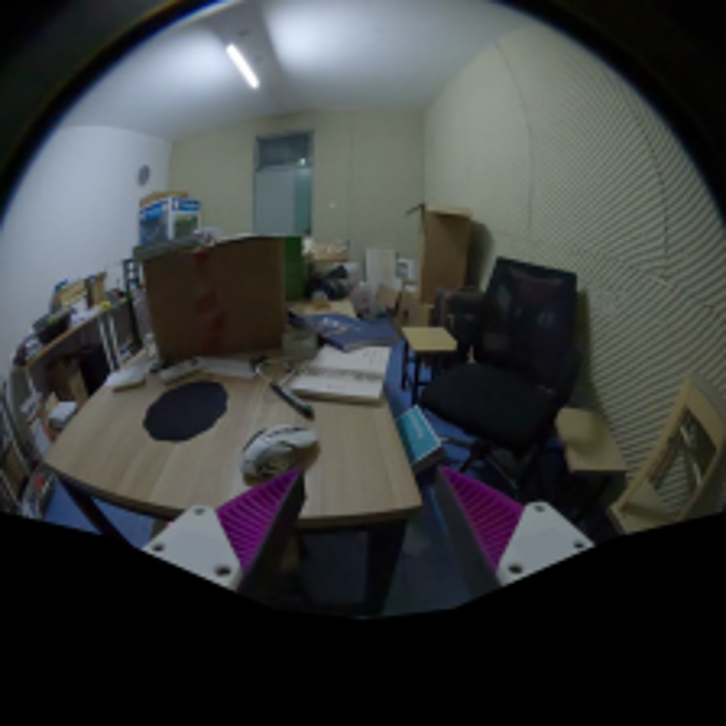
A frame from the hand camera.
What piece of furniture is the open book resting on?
The wooden table
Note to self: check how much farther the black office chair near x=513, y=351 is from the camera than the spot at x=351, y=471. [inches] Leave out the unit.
33.2
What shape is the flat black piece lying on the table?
It is roughly round.
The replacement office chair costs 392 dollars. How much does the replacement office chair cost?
392 dollars
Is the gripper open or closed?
The gripper is open, with its two jaws spread apart.
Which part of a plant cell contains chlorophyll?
Chlorophyll is found in the chloroplasts.
